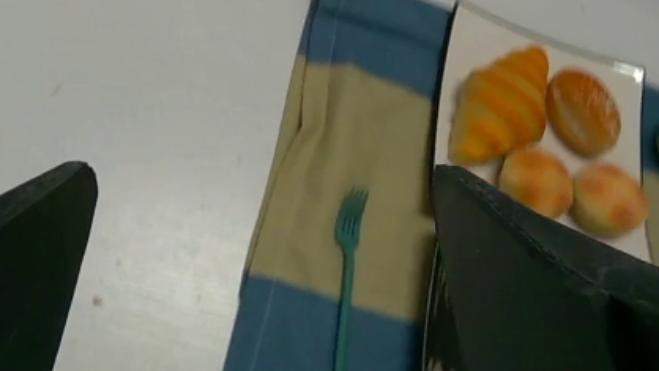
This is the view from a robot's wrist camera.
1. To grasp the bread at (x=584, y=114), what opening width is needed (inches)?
2.4 inches
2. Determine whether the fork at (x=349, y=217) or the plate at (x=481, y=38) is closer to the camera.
The fork
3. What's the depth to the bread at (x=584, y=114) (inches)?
22.0 inches
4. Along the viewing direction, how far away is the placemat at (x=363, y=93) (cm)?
54.9 centimetres
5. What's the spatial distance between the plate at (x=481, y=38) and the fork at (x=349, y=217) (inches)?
9.0 inches
